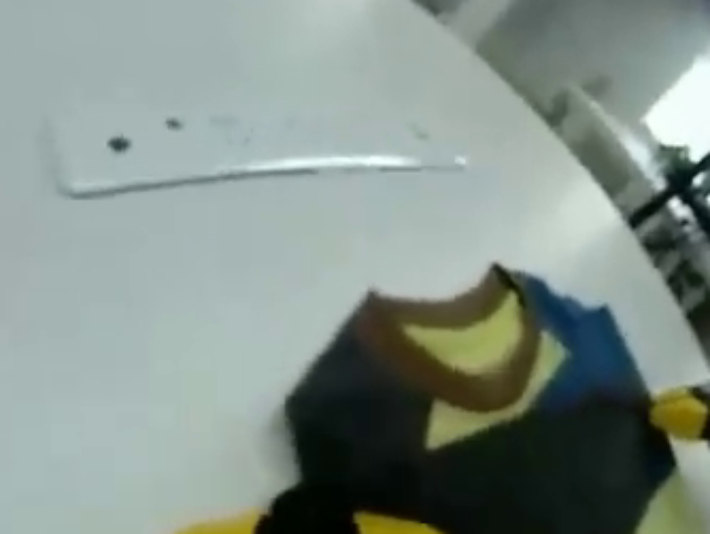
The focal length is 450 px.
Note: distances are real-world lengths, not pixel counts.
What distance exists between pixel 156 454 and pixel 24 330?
2.32 inches

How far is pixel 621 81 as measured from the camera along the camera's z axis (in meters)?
3.627

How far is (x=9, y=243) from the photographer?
0.127m

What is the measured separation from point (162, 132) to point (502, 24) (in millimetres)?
5065

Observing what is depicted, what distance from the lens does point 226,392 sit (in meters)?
0.142

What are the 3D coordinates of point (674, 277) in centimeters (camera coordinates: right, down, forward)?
(156.5, -0.6, 180.0)

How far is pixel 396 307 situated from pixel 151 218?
0.113m

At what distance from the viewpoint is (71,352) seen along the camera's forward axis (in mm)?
120

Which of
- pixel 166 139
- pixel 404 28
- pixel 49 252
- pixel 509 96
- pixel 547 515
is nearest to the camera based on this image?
pixel 49 252

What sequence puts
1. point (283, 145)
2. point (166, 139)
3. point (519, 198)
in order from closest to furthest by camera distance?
point (166, 139) < point (283, 145) < point (519, 198)

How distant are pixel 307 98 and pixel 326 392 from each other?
0.214 meters

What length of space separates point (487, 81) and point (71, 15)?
59.6 cm

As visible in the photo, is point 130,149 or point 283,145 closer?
point 130,149

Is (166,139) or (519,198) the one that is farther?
(519,198)

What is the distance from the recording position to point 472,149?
1.321 feet

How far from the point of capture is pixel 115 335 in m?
0.132

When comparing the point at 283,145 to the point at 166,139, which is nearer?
the point at 166,139

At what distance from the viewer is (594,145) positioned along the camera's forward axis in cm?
198.3

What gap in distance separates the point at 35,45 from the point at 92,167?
12.2cm

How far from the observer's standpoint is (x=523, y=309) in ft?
0.875

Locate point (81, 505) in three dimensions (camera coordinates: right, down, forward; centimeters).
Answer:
(-7.5, 6.4, 9.5)

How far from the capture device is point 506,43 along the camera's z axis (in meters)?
4.244

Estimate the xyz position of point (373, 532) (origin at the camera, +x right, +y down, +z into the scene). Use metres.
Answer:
(0.005, 0.057, 0.086)
